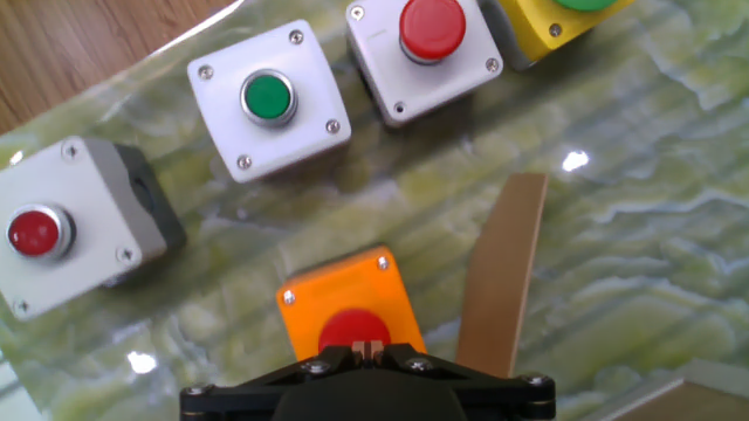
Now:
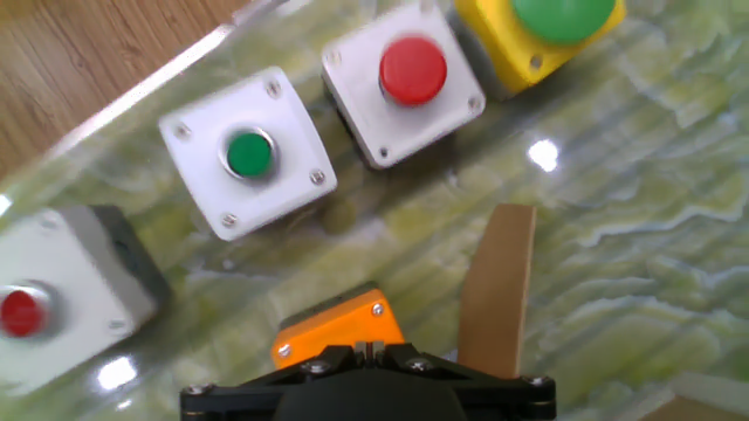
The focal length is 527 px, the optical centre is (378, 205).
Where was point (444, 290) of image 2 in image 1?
[452, 256]
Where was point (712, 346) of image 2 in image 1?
[726, 336]
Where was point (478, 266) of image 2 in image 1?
[487, 232]
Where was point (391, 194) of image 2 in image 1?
[406, 156]
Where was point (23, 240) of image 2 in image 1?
[47, 164]
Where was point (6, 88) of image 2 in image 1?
[44, 57]
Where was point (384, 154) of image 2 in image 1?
[400, 110]
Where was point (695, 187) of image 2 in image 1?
[716, 171]
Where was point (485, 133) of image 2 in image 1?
[504, 103]
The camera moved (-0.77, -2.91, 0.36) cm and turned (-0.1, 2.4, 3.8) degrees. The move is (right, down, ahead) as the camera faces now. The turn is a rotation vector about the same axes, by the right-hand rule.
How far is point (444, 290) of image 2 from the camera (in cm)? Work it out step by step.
Match in image 1: (452, 256)
Lens distortion: small
With the camera's turn undone = (452, 256) rotated by (0.1, -2.4, -3.8) degrees = (433, 251)
Shift in y = 251 − 290 = -39 px
Pixels from centre = 251 − 205 = 46 px
Depth = (focal length × move down − pixels from centre × move ahead) / shift = (527 × (-2.91) − 46 × 0.36) / (-39) = (-1533.57 − 16.56) / (-39) = -1550.13 / (-39) = 39.7 cm
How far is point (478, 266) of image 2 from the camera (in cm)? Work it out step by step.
Match in image 1: (487, 232)
Lens distortion: small
With the camera's turn undone = (487, 232) rotated by (0.1, -2.4, -3.8) degrees = (466, 224)
Shift in y = 224 − 266 = -42 px
Pixels from centre = 224 − 205 = 19 px
Depth = (focal length × move down − pixels from centre × move ahead) / shift = (527 × (-2.91) − 19 × 0.36) / (-42) = (-1533.57 − 6.84) / (-42) = -1540.41 / (-42) = 36.7 cm
